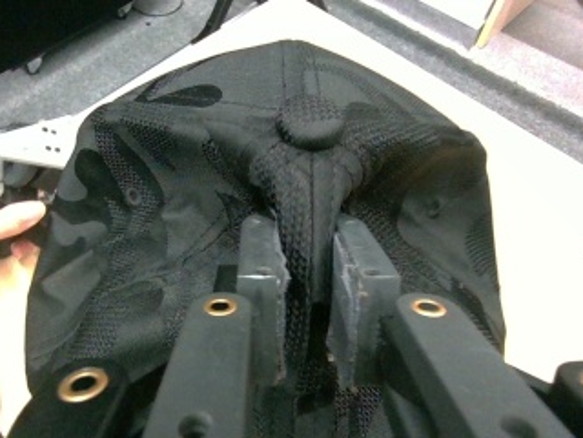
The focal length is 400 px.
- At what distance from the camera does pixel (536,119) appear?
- approximately 129.8 cm
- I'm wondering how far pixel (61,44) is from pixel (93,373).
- approximately 181.3 cm
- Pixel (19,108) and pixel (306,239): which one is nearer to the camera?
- pixel (306,239)
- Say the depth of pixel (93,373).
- approximately 5.8 cm
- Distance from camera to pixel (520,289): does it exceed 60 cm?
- no
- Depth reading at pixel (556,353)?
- approximately 35.8 cm
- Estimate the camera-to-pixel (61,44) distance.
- approximately 148.2 cm
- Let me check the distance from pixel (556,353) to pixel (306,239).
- approximately 36.3 cm
